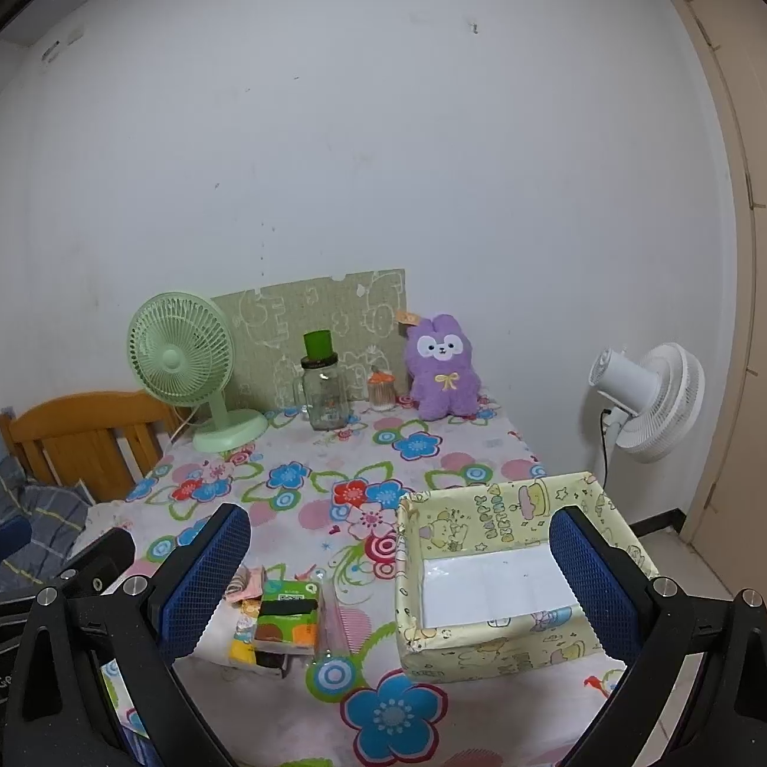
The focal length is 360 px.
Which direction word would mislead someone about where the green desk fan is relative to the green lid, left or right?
Right
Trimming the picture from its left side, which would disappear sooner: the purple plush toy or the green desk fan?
The green desk fan
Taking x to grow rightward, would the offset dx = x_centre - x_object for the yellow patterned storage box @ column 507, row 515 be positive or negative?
Negative
